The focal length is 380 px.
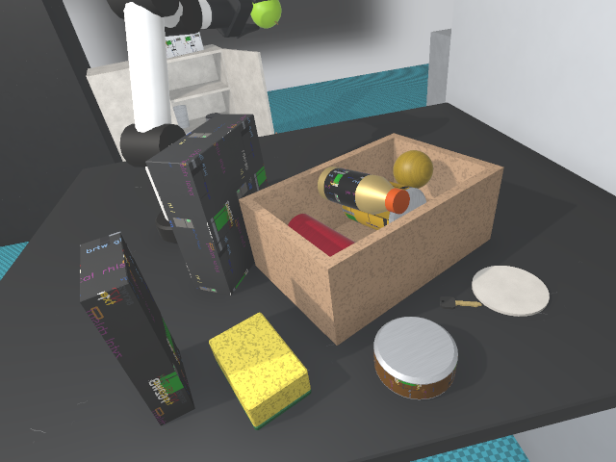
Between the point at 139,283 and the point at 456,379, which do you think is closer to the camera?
the point at 139,283

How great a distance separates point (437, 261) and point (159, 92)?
474 mm

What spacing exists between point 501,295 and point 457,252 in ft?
0.267

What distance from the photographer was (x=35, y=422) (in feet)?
1.362

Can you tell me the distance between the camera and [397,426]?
1.195ft

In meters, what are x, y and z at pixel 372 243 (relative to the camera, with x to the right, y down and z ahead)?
(0.069, 0.014, 0.407)

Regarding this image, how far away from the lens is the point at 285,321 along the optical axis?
489 mm

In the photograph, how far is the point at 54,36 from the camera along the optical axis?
1816 millimetres

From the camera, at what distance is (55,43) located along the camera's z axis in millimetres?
1834

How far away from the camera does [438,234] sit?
1.574 ft

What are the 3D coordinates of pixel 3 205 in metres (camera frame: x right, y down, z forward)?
(-1.780, -0.149, 2.215)

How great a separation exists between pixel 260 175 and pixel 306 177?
0.076 m

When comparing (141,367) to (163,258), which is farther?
(163,258)

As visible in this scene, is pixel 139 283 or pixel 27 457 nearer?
pixel 139 283

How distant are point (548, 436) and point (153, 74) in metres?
1.178

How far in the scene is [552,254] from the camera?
53.2cm

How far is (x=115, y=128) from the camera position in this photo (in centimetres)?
182.3
